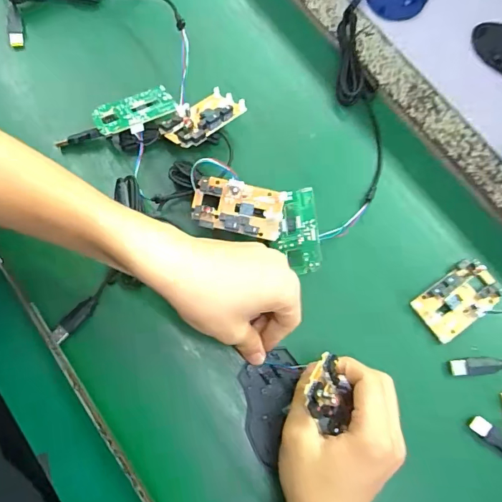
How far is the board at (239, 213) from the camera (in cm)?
36.7
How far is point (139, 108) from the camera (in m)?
0.395
